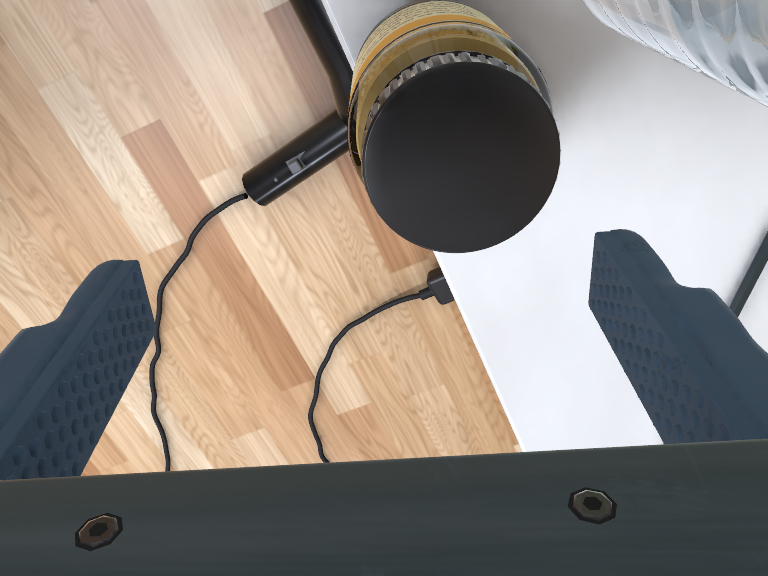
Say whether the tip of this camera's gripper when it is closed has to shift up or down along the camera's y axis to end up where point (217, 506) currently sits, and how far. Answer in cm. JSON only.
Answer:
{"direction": "down", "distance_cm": 2.5}

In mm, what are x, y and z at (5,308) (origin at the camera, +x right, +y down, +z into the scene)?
(-416, 23, 753)

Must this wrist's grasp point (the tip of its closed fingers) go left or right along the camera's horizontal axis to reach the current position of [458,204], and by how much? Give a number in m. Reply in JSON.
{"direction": "right", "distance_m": 0.029}

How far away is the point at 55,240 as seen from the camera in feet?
2.344

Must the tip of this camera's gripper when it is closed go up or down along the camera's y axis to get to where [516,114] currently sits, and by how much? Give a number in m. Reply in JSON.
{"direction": "up", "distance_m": 0.054}

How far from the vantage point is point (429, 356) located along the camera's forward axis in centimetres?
79.1

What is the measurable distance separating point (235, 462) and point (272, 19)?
1.746 ft

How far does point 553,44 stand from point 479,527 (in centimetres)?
30.7

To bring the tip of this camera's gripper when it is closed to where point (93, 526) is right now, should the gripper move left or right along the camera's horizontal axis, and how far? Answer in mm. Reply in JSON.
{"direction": "left", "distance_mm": 26}

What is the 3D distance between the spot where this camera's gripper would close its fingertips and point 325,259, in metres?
0.569

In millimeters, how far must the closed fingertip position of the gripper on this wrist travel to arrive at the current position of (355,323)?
596

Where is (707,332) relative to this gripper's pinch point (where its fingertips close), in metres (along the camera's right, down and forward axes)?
(0.059, 0.009, -0.047)

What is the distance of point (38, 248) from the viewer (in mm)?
718

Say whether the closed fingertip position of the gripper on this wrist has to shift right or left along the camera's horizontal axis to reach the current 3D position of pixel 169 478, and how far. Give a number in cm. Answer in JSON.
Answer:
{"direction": "left", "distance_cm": 2.0}

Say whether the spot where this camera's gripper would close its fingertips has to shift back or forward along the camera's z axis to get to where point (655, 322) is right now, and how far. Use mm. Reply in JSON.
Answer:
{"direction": "back", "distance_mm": 40}

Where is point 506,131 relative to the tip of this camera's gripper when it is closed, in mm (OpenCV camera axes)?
(43, -49, 58)

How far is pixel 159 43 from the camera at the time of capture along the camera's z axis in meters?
0.622

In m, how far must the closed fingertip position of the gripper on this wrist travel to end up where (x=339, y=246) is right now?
0.562

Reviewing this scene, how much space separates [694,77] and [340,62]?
303mm

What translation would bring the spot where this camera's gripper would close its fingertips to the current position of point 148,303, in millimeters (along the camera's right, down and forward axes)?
(-53, 5, 1)
